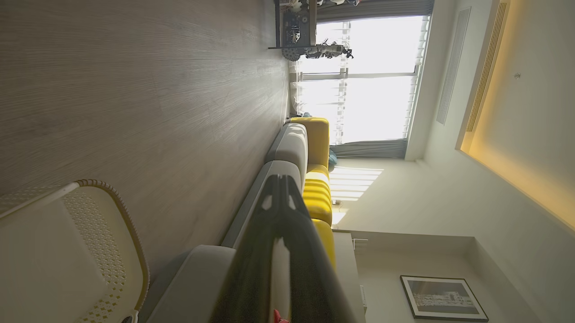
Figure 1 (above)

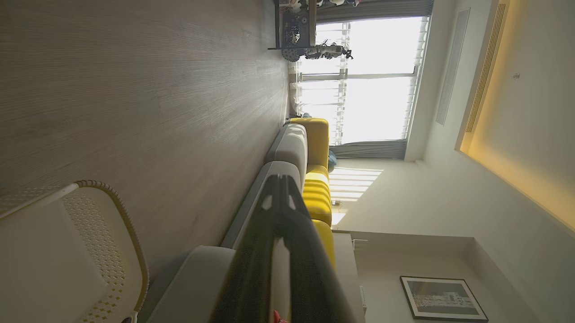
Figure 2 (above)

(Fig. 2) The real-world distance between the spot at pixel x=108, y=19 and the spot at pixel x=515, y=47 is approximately 3.82 meters.
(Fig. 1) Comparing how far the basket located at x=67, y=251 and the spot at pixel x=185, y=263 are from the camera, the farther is the spot at pixel x=185, y=263.
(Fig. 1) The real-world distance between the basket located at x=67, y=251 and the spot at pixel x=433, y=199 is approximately 3.75 meters.
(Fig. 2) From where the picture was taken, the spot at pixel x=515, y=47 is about 2.42 meters away.
